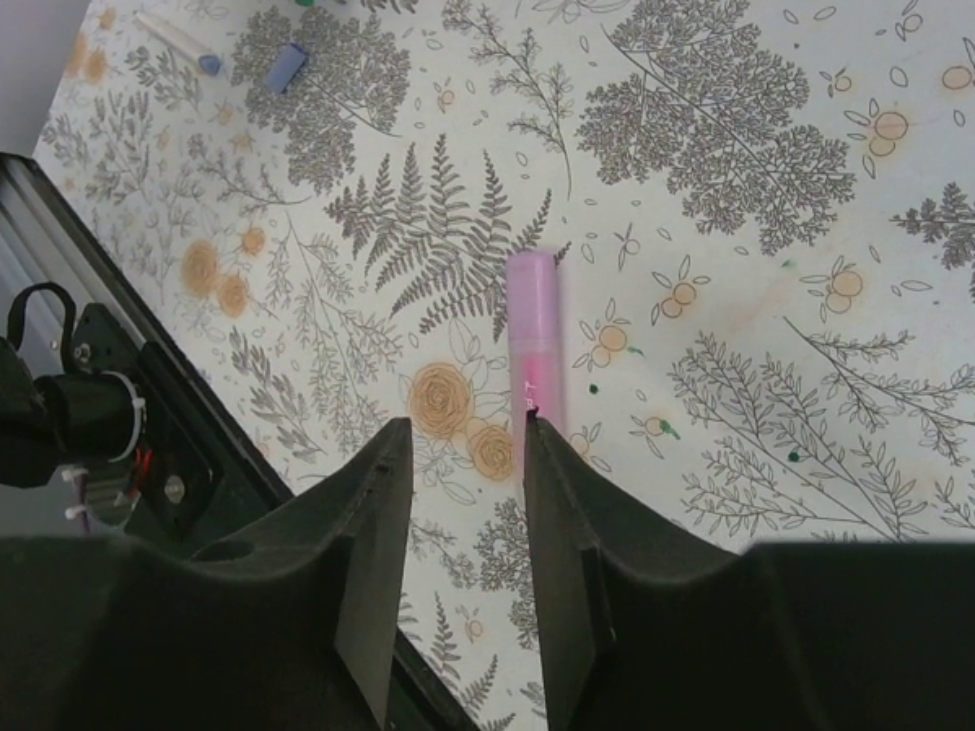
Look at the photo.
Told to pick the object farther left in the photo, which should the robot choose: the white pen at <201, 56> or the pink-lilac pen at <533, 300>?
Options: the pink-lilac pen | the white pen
the white pen
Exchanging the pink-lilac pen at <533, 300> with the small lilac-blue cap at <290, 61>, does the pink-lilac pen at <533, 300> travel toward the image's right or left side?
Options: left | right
left
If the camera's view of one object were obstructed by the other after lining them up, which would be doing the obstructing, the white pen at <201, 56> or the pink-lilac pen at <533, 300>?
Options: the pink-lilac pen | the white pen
the pink-lilac pen
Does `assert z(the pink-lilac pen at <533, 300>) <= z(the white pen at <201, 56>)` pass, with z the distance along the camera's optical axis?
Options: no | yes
yes
